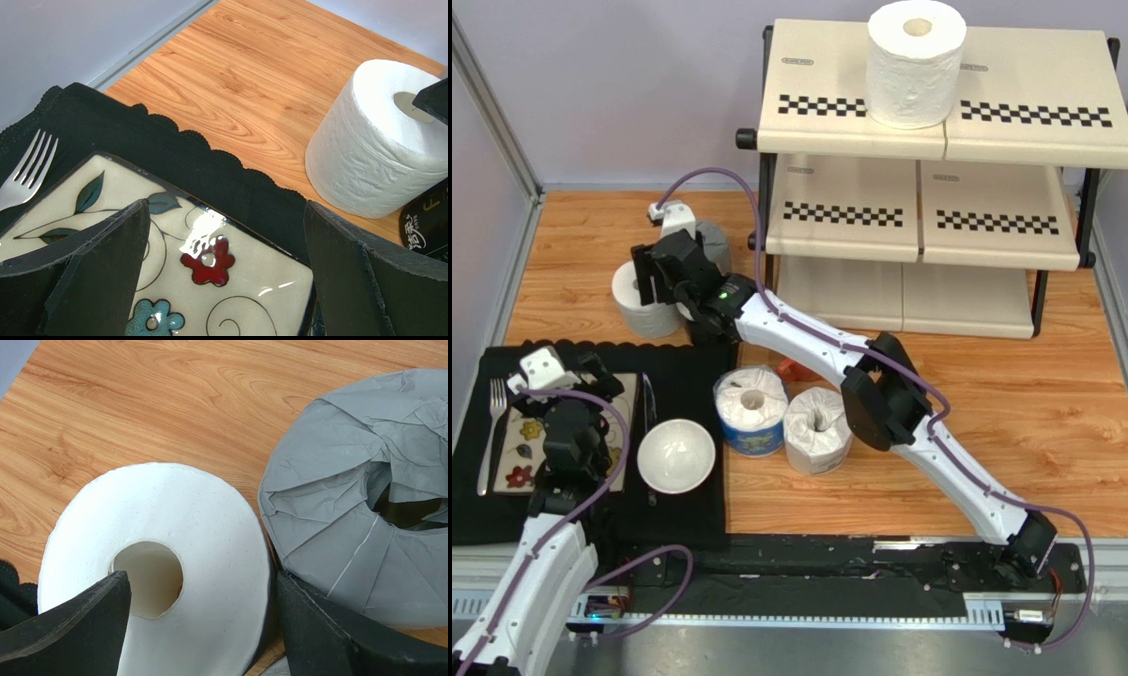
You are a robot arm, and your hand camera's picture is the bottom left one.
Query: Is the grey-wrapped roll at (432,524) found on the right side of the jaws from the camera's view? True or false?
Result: true
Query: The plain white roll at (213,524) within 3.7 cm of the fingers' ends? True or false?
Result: true
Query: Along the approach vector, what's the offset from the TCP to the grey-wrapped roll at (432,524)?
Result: 0.3 in
